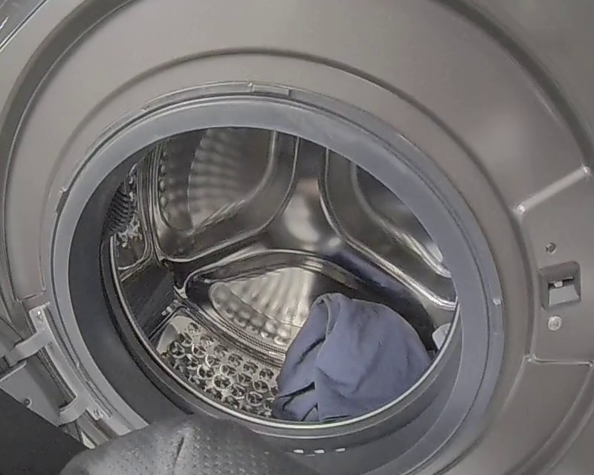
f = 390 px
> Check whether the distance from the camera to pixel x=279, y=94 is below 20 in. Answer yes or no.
Yes
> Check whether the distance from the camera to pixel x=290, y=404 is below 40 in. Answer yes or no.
Yes
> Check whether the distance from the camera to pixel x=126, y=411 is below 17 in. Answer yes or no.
Yes
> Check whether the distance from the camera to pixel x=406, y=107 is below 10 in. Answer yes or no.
Yes
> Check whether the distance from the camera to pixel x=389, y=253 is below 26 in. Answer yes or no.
Yes
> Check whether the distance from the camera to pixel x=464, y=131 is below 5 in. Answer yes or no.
No
